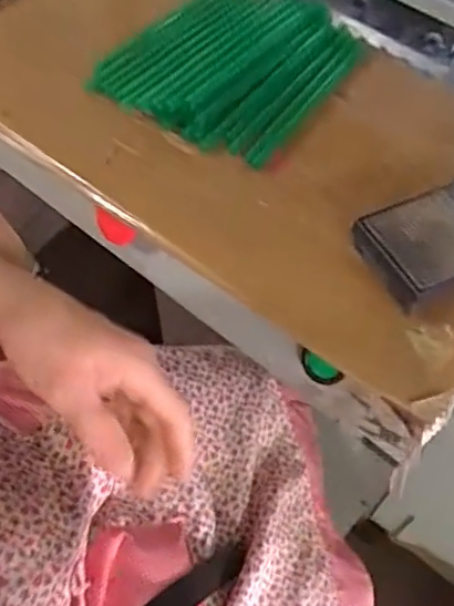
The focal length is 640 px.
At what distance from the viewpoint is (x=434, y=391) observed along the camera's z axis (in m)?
0.370

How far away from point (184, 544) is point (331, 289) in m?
0.257

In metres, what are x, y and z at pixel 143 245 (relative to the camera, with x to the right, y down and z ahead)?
(-0.065, -0.043, 0.502)

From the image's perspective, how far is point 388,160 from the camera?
47.4cm

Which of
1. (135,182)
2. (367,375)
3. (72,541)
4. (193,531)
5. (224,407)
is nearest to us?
(367,375)

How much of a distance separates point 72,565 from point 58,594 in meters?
0.022

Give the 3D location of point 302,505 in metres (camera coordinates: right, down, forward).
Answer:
(0.076, 0.202, 0.616)

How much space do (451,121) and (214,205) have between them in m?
0.194

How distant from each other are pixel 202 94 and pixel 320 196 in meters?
0.122

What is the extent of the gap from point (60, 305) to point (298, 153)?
0.723ft

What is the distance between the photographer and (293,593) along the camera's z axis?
21.47 inches

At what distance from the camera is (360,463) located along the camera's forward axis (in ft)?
3.649

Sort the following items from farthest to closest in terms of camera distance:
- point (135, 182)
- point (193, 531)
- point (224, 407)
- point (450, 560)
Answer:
1. point (450, 560)
2. point (224, 407)
3. point (193, 531)
4. point (135, 182)

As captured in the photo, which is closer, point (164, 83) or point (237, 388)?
point (164, 83)

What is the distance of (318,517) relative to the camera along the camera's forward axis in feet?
2.039

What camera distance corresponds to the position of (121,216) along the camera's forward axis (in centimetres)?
45.3

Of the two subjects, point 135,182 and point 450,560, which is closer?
point 135,182

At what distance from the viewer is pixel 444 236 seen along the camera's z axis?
391 millimetres

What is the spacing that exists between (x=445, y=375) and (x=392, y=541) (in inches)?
34.34

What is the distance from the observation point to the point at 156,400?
0.348 m

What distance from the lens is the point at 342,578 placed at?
0.587 m

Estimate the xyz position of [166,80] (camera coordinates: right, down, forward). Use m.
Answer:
(-0.045, -0.166, 0.506)
